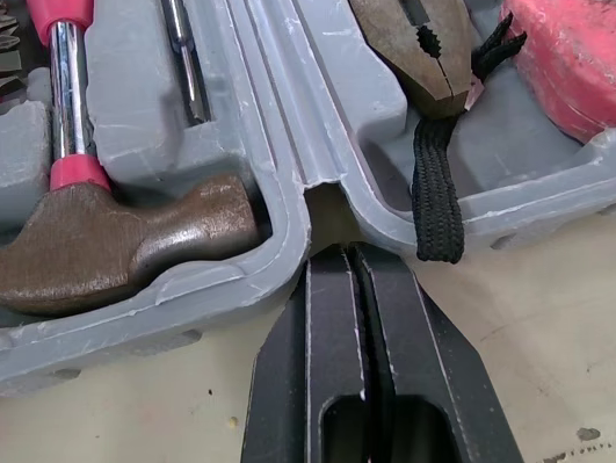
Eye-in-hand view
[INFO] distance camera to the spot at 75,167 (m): 0.10
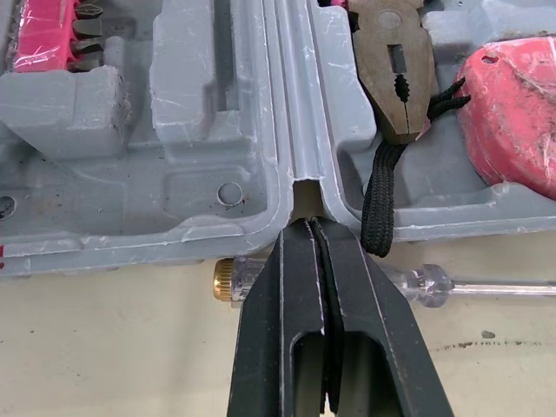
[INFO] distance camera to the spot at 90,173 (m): 0.11
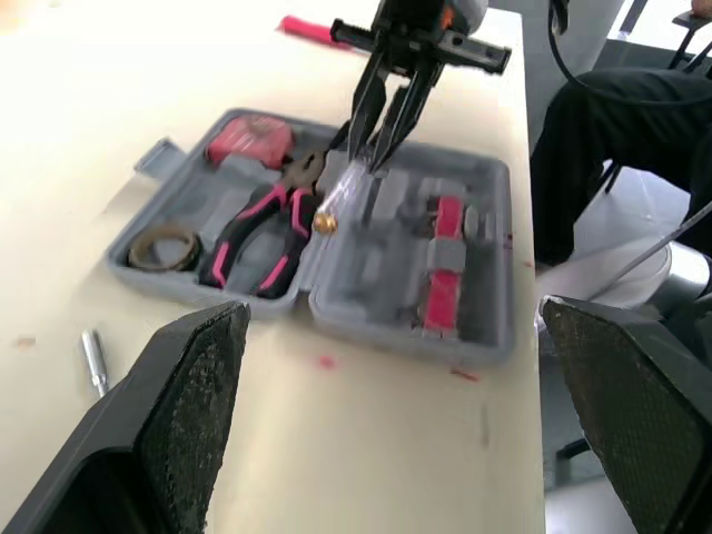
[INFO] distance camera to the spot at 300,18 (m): 0.59
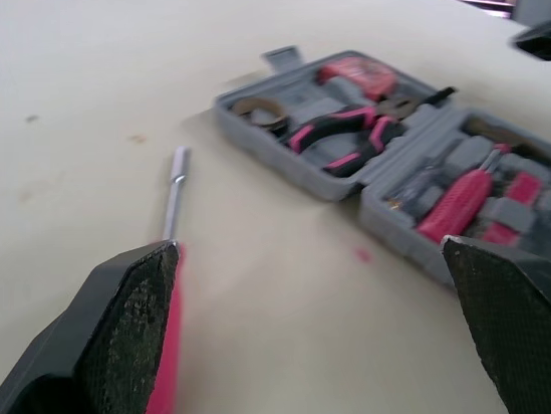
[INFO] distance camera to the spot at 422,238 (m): 0.21
